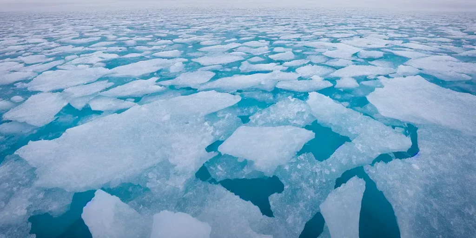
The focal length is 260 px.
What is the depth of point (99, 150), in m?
3.15
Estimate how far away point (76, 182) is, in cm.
273.9
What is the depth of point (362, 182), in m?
2.77
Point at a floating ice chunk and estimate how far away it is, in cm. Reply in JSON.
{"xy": [129, 144], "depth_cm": 325.1}
